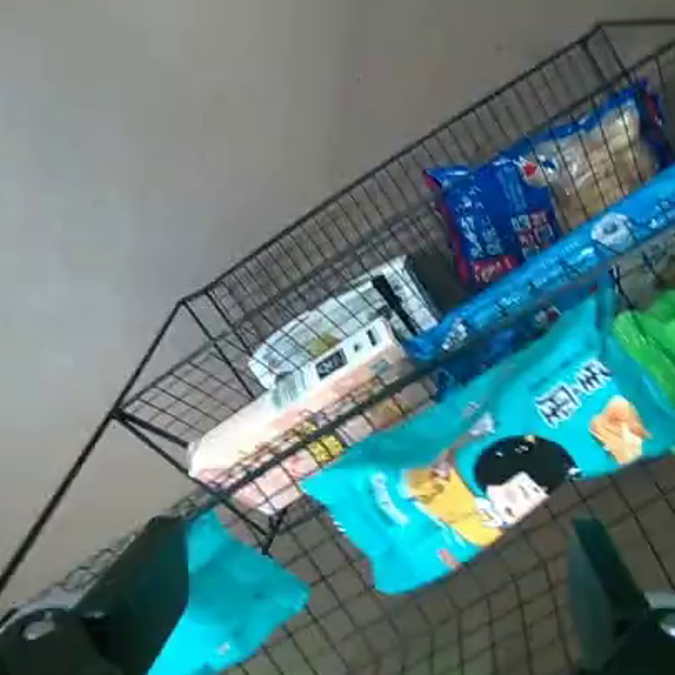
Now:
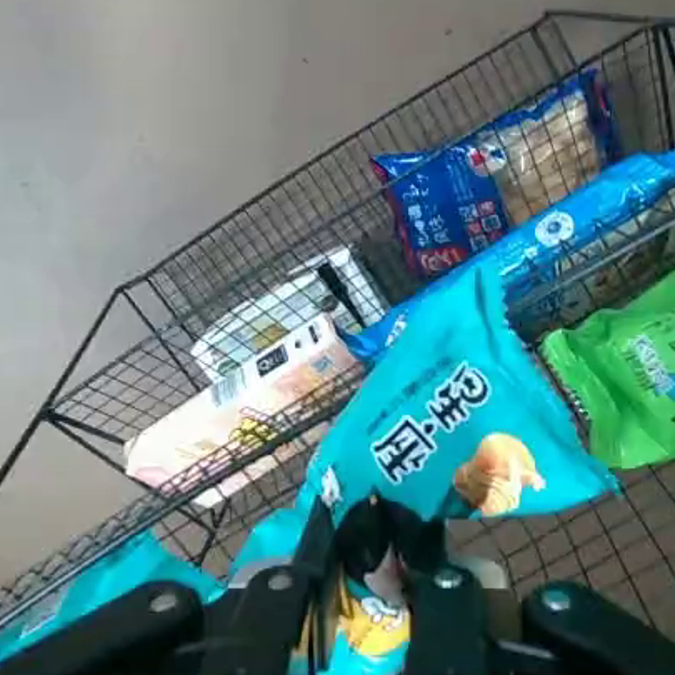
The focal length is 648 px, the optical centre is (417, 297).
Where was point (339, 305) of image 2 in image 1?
[392, 313]
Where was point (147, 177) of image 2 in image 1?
[208, 194]
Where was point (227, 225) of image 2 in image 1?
[284, 240]
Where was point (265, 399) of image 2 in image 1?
[322, 401]
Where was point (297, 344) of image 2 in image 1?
[356, 347]
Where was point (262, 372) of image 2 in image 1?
[321, 375]
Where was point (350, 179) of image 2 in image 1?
[403, 192]
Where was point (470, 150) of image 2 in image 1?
[523, 161]
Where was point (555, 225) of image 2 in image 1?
[612, 226]
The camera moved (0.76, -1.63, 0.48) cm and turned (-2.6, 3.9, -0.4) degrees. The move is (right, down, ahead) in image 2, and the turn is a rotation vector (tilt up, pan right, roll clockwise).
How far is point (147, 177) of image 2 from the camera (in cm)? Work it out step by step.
Match in image 1: (208, 194)
Lens distortion: small
Without the rotation = (208, 194) rotated by (2.6, -3.9, 0.4) degrees = (157, 159)
Disparity in y = 159 − 177 = -18 px
Pixels from centre = 159 − 297 = -138 px
Depth = (focal length × move down − pixels from centre × move ahead) ÷ disparity = (648 × (-1.63) − (-138) × 0.48) ÷ (-18) = (-1056.24 − (-66.24)) ÷ (-18) = -990 ÷ (-18) = 55.0 cm
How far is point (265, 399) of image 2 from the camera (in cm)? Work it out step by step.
Match in image 1: (322, 401)
Lens distortion: small
Without the rotation = (322, 401) rotated by (2.6, -3.9, 0.4) degrees = (277, 371)
Disparity in y = 371 − 399 = -28 px
Pixels from centre = 371 − 297 = 74 px
Depth = (focal length × move down − pixels from centre × move ahead) ÷ disparity = (648 × (-1.63) − 74 × 0.48) ÷ (-28) = (-1056.24 − 35.52) ÷ (-28) = -1091.76 ÷ (-28) = 39.0 cm
